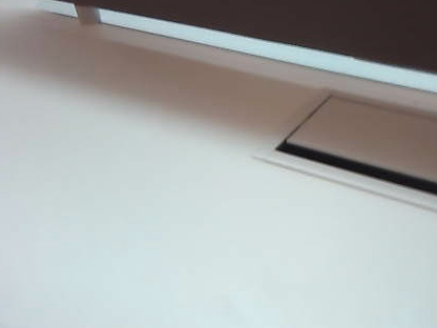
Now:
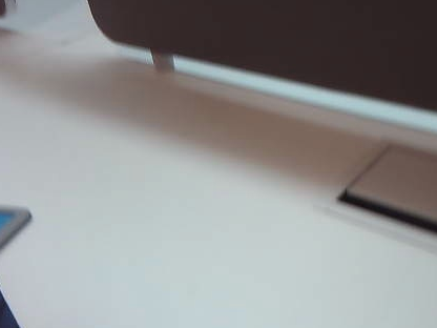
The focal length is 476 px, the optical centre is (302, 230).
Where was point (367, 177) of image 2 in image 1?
[307, 126]
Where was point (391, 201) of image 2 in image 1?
[332, 148]
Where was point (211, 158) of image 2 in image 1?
[141, 110]
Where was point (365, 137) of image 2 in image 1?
[304, 86]
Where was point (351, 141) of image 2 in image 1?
[290, 91]
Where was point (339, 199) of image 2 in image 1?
[278, 148]
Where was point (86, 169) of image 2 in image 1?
[1, 126]
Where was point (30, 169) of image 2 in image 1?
out of view
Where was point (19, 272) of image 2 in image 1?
out of view
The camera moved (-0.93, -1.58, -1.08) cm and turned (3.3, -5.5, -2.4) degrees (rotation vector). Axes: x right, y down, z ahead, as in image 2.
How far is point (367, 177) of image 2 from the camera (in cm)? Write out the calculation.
Same point in image 1: (307, 126)
Lens distortion: small
Corrected for the turn = (307, 126) rotated by (-3.3, 5.5, 2.4) degrees = (356, 155)
Parallax in y = 155 − 177 = -22 px
Pixels from centre = 155 − 230 = -75 px
Depth = (focal length × move down − pixels from centre × move ahead) / parallax = (476 × (-1.58) − (-75) × (-1.08)) / (-22) = (-752.08 − 81) / (-22) = -833.08 / (-22) = 37.9 cm
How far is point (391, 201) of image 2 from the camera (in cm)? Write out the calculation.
Same point in image 1: (332, 148)
Lens distortion: small
Corrected for the turn = (332, 148) rotated by (-3.3, 5.5, 2.4) degrees = (381, 178)
Parallax in y = 178 − 201 = -23 px
Pixels from centre = 178 − 230 = -52 px
Depth = (focal length × move down − pixels from centre × move ahead) / parallax = (476 × (-1.58) − (-52) × (-1.08)) / (-23) = (-752.08 − 56.16) / (-23) = -808.24 / (-23) = 35.1 cm
